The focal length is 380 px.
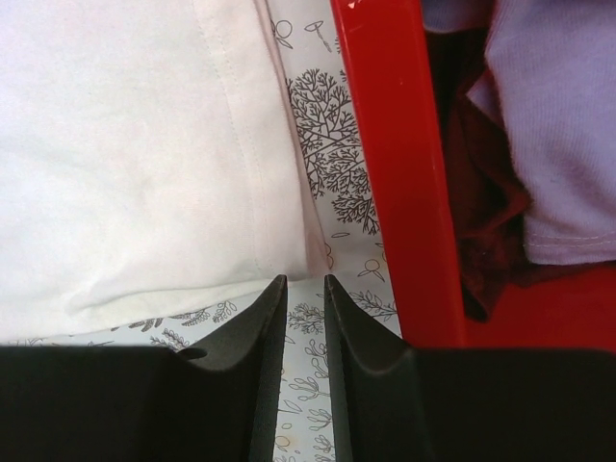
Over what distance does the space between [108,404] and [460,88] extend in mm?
106

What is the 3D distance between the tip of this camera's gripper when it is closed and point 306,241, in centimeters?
2.3

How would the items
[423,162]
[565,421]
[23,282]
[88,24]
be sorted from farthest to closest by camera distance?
[23,282], [88,24], [423,162], [565,421]

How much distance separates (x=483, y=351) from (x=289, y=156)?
127 millimetres

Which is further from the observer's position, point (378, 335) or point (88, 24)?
point (88, 24)

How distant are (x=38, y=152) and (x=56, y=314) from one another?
0.092 m

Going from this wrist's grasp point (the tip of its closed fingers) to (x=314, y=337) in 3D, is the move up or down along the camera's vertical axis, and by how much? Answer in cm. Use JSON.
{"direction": "down", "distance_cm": 3.1}

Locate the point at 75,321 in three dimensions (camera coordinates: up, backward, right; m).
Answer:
(-0.048, -0.209, -0.130)

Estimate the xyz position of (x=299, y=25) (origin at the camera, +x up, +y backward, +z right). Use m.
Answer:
(0.074, -0.132, -0.003)

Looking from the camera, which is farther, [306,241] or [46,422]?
[306,241]

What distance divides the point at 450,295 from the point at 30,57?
0.597 feet

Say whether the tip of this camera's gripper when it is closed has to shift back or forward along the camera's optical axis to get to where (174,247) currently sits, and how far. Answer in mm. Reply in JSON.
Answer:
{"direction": "forward", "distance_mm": 29}

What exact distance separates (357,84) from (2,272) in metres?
0.228

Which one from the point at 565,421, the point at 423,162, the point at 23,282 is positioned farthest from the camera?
the point at 23,282

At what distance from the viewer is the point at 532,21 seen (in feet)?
0.256

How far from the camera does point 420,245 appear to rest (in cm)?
7.4

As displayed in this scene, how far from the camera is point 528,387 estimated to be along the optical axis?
3.2cm

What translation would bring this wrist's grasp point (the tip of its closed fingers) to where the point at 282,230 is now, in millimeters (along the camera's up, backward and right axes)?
(21, -16, -10)

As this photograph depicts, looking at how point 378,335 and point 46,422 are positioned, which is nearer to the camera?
point 46,422

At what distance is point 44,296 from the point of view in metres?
0.205

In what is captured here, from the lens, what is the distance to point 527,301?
0.424ft

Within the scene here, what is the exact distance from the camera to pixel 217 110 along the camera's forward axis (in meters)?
0.149

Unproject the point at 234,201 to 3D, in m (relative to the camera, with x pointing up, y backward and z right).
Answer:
(0.015, -0.164, -0.032)

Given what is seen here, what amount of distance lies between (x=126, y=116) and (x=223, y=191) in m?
0.050

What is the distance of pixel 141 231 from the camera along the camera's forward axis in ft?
0.583

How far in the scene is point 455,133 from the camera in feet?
0.344

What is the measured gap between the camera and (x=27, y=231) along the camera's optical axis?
189 millimetres
